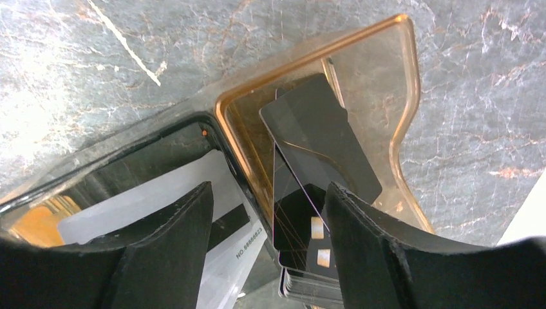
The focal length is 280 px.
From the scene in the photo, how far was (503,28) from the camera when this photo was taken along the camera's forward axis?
19.4 centimetres

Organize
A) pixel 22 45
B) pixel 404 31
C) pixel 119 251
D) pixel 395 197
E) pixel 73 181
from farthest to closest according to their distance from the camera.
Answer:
pixel 395 197 → pixel 404 31 → pixel 73 181 → pixel 22 45 → pixel 119 251

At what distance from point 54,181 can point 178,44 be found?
9.8cm

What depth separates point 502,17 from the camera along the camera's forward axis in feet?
0.62

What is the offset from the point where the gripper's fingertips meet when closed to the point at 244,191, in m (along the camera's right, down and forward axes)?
(-0.014, 0.005, 0.018)

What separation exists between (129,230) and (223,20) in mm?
112

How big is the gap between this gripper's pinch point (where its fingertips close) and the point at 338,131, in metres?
0.05

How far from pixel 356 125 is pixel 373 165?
3.7 cm

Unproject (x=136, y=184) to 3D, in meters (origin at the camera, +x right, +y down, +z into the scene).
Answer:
(-0.078, 0.017, 0.160)

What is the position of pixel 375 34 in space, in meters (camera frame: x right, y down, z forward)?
(0.063, -0.074, 0.169)

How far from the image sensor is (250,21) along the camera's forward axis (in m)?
0.15

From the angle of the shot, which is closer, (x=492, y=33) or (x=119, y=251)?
(x=119, y=251)

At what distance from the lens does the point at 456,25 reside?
0.599ft

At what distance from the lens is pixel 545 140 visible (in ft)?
0.82

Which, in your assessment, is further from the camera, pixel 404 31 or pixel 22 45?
pixel 404 31

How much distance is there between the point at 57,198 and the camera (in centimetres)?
15.0

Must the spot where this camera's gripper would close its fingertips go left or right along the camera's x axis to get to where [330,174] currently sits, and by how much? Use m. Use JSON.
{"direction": "right", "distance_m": 0.033}

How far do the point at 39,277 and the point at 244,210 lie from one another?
125mm

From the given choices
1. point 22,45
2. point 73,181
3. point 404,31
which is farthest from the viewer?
point 404,31

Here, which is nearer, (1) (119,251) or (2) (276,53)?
(1) (119,251)

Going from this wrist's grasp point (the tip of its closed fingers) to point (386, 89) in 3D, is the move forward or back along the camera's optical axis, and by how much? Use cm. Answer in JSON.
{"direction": "forward", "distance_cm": 3.5}

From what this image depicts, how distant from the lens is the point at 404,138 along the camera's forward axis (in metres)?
0.20

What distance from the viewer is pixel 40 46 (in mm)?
126

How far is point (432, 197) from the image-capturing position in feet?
0.77

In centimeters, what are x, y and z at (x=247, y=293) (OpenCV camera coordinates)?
(-1.8, 10.6, 21.3)

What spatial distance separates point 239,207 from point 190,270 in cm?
6.0

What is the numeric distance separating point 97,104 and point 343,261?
13.9cm
